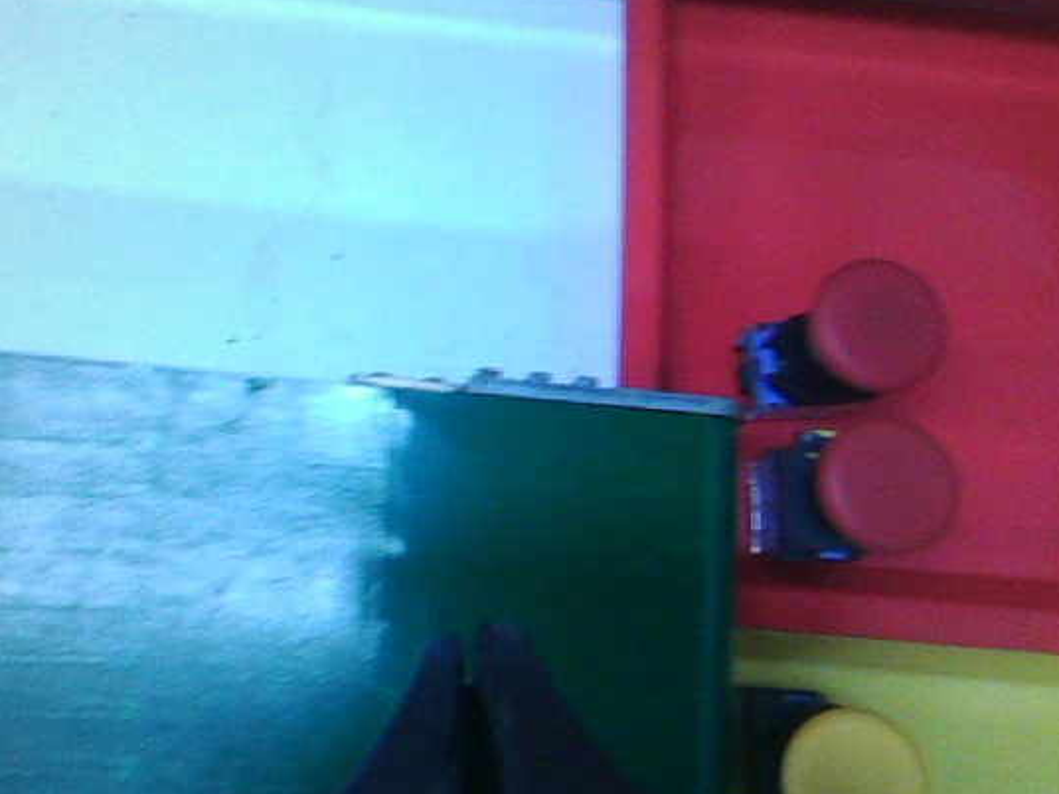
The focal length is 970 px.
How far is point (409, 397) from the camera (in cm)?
26.8
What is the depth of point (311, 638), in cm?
25.8
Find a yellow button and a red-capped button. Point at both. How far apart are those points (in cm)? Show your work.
Yellow button: pixel (852, 773), depth ≈ 25.5 cm
Red-capped button: pixel (888, 480), depth ≈ 26.6 cm
Difference in the image plane ≈ 7.7 cm
Depth difference = 26.6 - 25.5 = 1.1 cm
Distance = √(difference in the image plane² + depth difference²) = √(7.7² + 1.1²) = 7.8 cm
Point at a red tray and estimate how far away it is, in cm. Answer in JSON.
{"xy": [803, 141], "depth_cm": 36.1}
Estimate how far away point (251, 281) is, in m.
0.344
